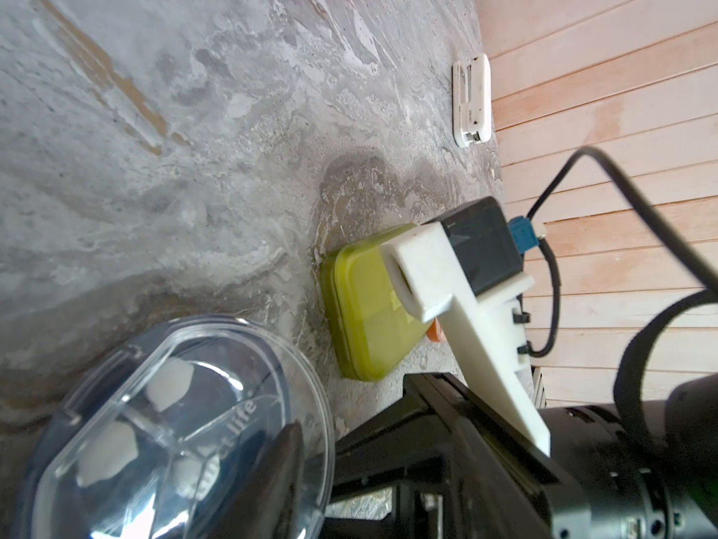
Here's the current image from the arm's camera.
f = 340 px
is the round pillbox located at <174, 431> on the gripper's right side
No

